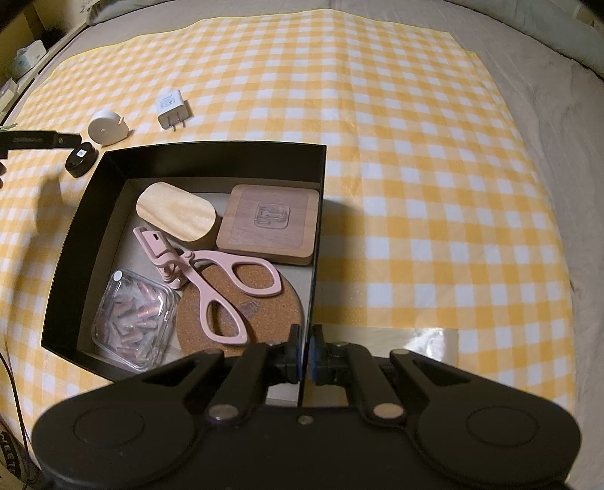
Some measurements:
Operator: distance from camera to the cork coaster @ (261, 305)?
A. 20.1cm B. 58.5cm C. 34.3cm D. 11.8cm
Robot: A
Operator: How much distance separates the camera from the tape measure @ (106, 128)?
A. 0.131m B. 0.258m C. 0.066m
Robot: B
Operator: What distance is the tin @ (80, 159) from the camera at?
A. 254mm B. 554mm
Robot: A
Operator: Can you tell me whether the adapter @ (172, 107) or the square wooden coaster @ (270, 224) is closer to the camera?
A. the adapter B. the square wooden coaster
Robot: B
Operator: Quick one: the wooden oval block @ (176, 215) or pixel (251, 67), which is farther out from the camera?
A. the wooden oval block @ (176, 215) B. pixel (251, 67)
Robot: B
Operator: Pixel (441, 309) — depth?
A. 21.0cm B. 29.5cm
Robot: A
